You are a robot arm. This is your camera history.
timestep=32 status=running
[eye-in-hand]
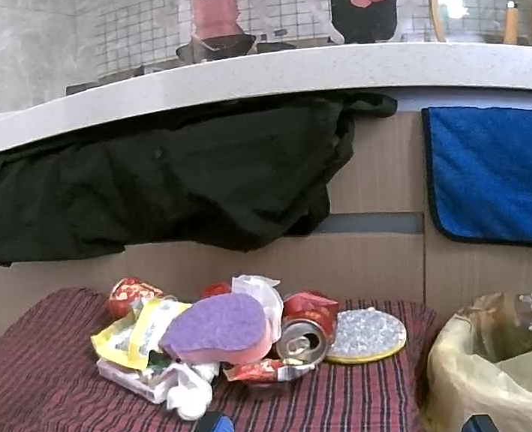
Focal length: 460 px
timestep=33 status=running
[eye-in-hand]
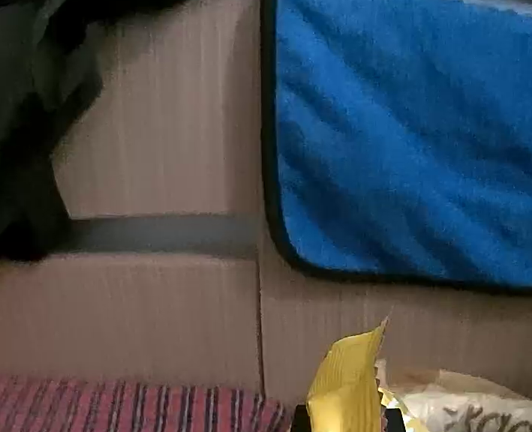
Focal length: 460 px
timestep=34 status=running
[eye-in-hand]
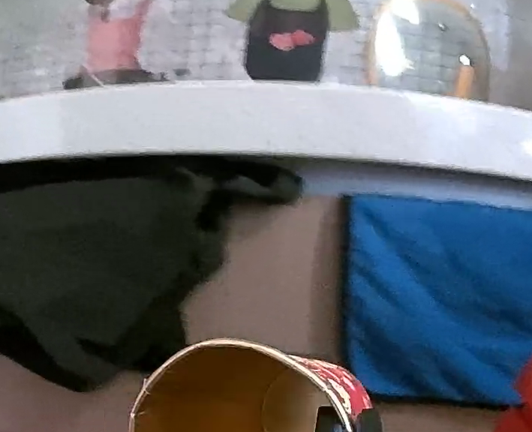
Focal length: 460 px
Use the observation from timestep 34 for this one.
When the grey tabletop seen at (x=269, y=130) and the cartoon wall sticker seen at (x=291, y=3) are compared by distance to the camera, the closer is the grey tabletop.
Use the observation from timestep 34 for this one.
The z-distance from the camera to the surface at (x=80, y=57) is ninety-five centimetres.
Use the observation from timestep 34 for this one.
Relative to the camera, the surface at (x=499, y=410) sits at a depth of thirty-four centimetres.
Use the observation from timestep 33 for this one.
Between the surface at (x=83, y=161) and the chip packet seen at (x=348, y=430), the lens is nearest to the chip packet seen at (x=348, y=430).
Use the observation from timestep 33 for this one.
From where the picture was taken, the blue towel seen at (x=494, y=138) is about twenty-three centimetres away.
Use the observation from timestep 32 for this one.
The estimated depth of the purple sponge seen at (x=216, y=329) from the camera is forty-four centimetres.
